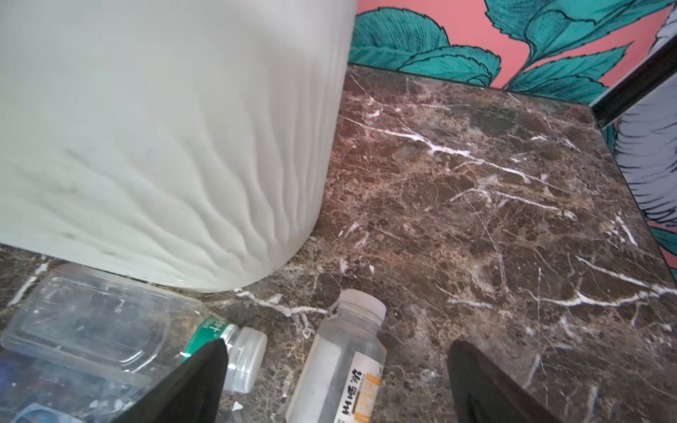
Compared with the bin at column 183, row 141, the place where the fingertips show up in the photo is lower.
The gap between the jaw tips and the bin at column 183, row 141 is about 8.7 cm.
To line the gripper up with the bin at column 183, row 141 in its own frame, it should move 4.4 cm left and 7.5 cm up.
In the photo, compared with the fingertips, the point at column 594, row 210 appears higher.
